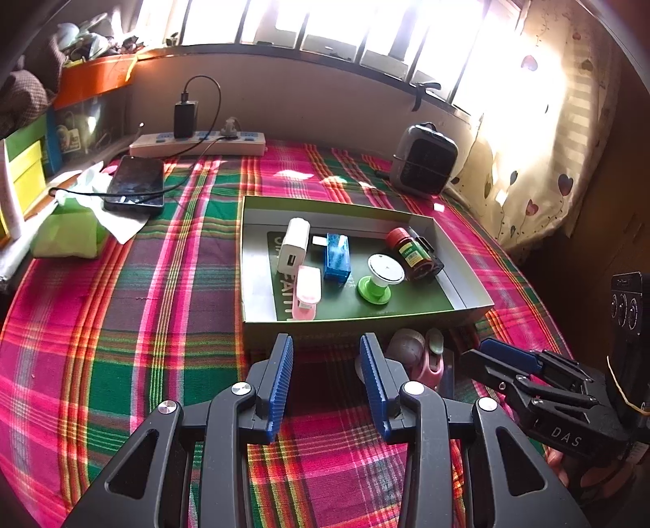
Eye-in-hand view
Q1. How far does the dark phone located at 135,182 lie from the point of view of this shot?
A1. 23.0 cm

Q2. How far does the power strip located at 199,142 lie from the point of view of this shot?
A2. 34.4 cm

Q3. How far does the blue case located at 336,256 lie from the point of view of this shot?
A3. 23.0 cm

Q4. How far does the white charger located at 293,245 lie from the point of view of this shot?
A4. 19.8 cm

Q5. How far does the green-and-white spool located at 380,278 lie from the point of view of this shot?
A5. 20.0 cm

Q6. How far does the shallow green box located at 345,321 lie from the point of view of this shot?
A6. 15.9 cm

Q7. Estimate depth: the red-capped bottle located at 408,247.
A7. 25.2 cm

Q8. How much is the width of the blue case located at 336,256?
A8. 2.5 cm

